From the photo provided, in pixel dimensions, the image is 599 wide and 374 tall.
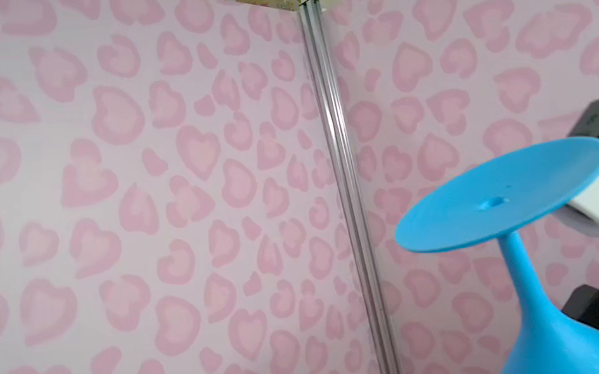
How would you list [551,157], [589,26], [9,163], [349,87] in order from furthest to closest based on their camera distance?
[349,87] > [589,26] > [9,163] > [551,157]

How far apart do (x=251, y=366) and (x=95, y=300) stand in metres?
0.244

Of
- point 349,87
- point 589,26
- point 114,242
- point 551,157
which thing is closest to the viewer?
point 551,157

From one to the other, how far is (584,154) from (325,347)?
66.0 cm

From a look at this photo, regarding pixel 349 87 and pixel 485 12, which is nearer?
pixel 485 12

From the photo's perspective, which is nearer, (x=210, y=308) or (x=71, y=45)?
(x=71, y=45)

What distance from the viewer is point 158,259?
0.556 meters

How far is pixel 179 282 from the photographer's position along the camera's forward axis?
570 millimetres

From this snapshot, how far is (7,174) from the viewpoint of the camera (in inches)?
18.15

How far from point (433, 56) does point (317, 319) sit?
1.518ft

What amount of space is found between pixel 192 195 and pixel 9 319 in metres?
0.260

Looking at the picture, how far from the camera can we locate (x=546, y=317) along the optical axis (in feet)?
0.504

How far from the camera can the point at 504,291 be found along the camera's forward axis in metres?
0.695

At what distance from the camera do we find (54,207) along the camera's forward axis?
484mm

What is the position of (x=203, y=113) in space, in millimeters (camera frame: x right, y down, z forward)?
(-144, -98, 655)

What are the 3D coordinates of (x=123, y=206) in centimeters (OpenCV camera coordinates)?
(-22.0, 2.6, 54.1)

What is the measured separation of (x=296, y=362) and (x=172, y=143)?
0.376 metres

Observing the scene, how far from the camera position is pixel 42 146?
0.491 metres

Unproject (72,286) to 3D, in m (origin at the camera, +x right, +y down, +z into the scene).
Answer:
(-0.256, 0.107, 0.479)

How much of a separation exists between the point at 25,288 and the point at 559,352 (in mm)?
487

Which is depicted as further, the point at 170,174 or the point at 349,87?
the point at 349,87

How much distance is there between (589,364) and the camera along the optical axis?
14.7cm

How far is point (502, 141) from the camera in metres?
0.674
